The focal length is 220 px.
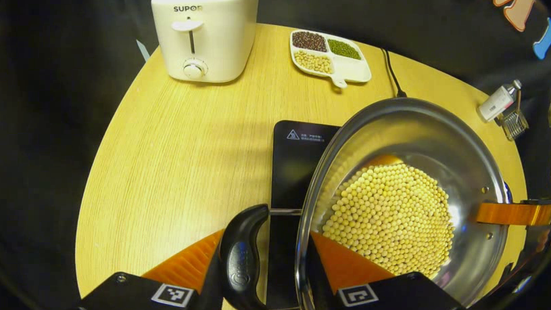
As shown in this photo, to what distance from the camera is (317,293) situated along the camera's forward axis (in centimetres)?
7.9

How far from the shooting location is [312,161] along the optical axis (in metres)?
0.20

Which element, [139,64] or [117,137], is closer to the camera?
[117,137]

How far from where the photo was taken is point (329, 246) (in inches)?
4.48

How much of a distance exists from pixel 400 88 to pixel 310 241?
39.0 cm

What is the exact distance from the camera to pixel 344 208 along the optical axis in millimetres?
179

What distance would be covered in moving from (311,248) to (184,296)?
0.253 feet

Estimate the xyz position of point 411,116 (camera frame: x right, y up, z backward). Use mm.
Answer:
(119, 37, -160)

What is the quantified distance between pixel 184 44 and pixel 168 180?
0.657ft

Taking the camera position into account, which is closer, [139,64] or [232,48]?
[232,48]

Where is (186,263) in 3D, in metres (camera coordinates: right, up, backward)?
(-0.044, -0.064, -0.091)

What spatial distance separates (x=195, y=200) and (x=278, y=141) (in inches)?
4.63

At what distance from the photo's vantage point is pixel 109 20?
1.020 ft

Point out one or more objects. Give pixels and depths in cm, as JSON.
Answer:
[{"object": "pot", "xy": [408, 197], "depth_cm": 19.3}, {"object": "table", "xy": [172, 153], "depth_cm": 24.3}, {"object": "cooktop", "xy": [300, 166], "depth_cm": 20.0}]

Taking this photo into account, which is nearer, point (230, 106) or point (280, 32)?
point (230, 106)

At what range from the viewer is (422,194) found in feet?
0.64

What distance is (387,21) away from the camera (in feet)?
1.23

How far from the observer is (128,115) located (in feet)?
0.84
